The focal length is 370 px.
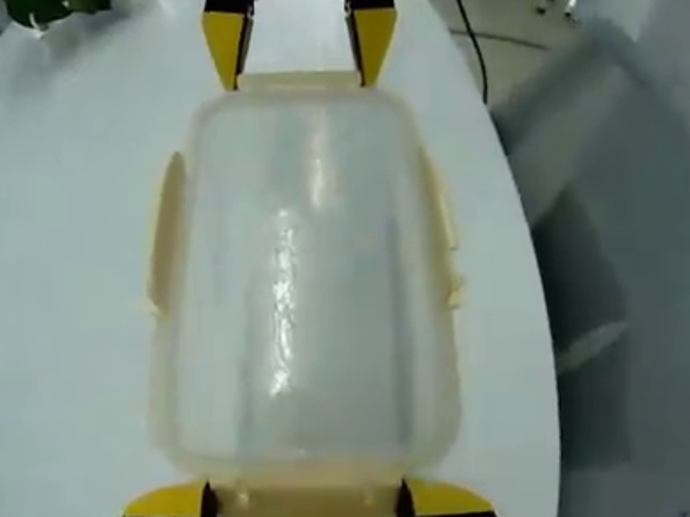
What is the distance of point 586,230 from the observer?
10.88 inches

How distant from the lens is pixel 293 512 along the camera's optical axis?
0.098 meters

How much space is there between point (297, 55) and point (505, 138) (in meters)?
0.252

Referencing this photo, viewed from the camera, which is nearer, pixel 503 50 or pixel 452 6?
pixel 503 50

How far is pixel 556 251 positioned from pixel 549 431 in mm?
156

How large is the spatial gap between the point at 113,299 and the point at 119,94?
11.48 inches

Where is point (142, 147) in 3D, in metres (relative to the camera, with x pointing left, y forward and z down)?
(0.206, 0.339, -0.123)

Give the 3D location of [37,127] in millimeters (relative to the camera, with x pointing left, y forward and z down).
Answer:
(420, 374, -206)

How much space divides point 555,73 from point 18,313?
0.569 m

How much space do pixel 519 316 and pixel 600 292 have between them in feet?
0.255

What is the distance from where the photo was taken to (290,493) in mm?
98

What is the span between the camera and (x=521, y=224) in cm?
30.3

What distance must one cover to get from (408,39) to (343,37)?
83mm

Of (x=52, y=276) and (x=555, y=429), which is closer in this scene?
(x=555, y=429)

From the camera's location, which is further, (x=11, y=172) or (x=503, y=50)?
(x=503, y=50)

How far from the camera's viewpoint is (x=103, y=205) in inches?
12.13

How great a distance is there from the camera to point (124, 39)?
455 millimetres

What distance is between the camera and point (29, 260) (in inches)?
11.15

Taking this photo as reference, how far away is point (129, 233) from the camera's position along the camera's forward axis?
29.3cm

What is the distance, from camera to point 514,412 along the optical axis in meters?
0.236

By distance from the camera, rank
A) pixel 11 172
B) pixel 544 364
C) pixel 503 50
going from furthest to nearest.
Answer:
pixel 503 50 → pixel 11 172 → pixel 544 364

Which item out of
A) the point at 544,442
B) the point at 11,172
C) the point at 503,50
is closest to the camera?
the point at 544,442

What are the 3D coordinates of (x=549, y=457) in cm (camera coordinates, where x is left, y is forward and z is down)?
(-15.8, 22.1, 14.0)
